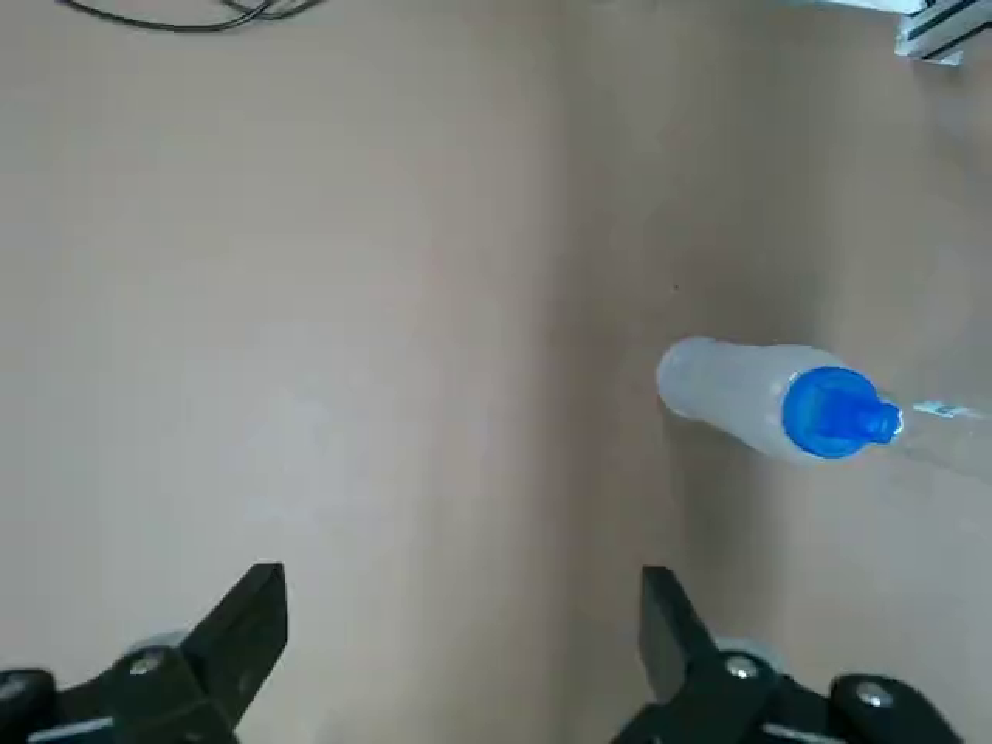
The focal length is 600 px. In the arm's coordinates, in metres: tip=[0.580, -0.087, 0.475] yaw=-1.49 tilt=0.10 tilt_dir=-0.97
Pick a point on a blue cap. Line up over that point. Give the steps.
Blue cap: pixel (834, 414)
Where the gripper would land: (458, 394)
Offset right in the picture: about 0.245 m
Offset up in the picture: about 0.009 m, ignoring height (the point only appears below the landing spot because of the viewpoint)
Picture right, in the arm's axes = (cos(yaw), sin(yaw)) = (cos(-1.49), sin(-1.49)) = (0.081, -0.997)
Picture up, in the arm's axes = (-sin(yaw), cos(yaw)) = (0.997, 0.081)
Move = offset right * picture right + offset up * picture up = 0.245 * (0.081, -0.997) + 0.009 * (0.997, 0.081) = (0.029, -0.244) m
Goal = tip + move = (0.580, -0.087) + (0.029, -0.244) = (0.609, -0.331) m
Distance to move = sqrt(0.029^2 + (-0.244)^2) = 0.246 m
Lined up already (within 0.02 m)? 0.246 >= 0.02, so no
